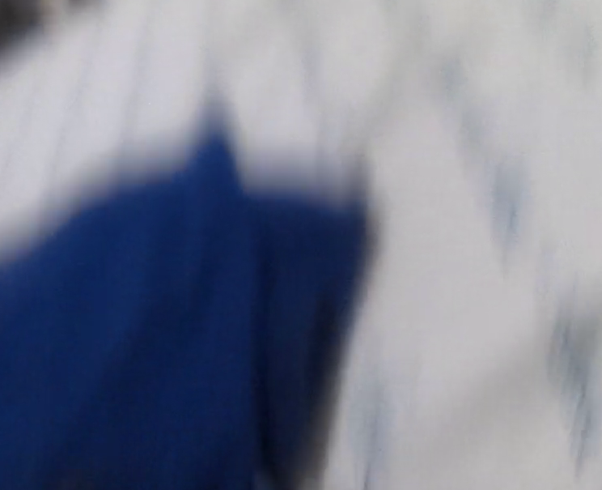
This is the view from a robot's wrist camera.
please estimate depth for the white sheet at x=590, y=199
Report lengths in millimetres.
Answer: 201
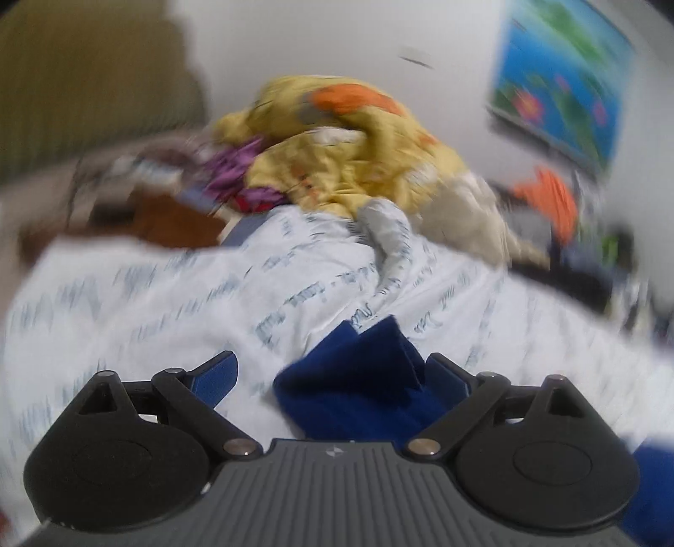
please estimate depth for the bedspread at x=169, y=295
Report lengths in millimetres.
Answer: 241
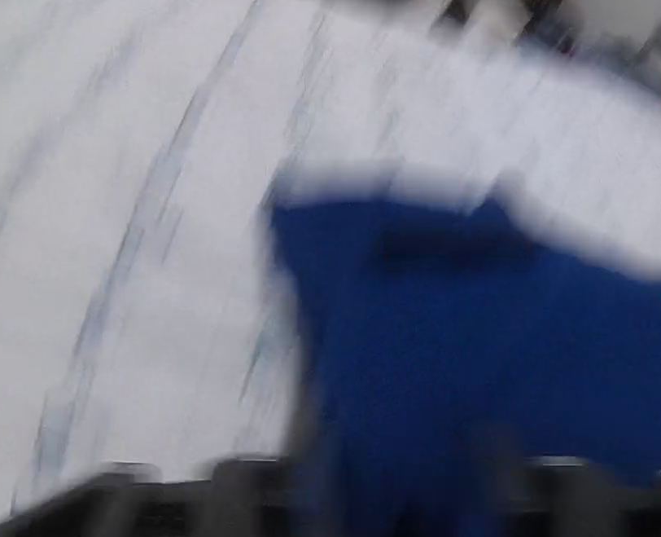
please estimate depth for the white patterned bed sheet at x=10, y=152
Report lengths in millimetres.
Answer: 278
